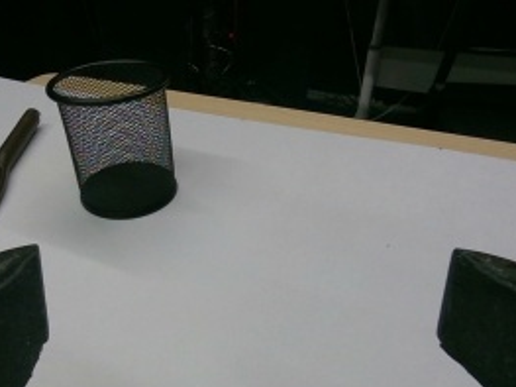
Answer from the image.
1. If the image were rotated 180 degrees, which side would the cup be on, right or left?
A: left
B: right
B
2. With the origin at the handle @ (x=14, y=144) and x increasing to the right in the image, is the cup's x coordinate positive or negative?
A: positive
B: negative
A
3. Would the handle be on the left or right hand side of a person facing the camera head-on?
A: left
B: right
B
